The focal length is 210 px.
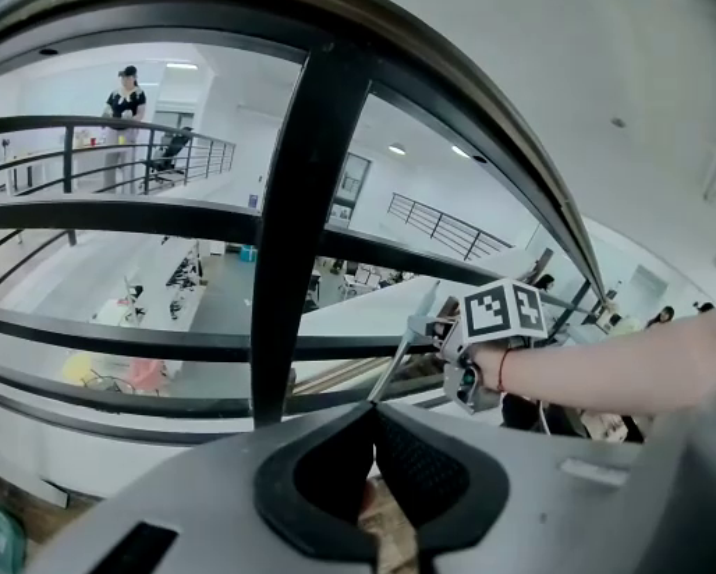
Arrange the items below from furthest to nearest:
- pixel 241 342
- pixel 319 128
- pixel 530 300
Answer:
pixel 241 342
pixel 530 300
pixel 319 128

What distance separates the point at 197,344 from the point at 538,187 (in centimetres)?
54.2

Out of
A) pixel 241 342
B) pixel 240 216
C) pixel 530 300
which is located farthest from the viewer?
pixel 241 342

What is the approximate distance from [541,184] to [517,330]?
25.0 centimetres

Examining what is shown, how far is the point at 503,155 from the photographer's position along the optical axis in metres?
0.208

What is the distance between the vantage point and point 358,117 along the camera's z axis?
0.531ft

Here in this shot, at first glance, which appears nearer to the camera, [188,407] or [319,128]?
[319,128]

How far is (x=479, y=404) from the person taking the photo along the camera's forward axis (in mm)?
230

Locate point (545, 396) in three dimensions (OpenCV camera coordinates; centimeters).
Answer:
(21.5, 12.3, 17.3)

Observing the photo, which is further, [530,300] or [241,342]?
[241,342]

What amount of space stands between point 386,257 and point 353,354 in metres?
0.184

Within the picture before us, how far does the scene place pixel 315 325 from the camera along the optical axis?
209.5 centimetres

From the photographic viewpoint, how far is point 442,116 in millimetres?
171

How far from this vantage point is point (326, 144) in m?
0.165

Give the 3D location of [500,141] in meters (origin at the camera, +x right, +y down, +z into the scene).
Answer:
(0.165, -0.174, 0.191)

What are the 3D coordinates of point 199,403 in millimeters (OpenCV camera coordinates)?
(-300, 214, 310)

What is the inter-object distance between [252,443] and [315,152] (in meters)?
0.203

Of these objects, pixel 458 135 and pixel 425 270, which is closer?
pixel 458 135

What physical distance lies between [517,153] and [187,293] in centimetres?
476.5

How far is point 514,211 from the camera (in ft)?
12.436

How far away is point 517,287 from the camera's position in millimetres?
201

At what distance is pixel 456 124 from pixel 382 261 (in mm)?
174

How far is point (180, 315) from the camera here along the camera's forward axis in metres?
3.135
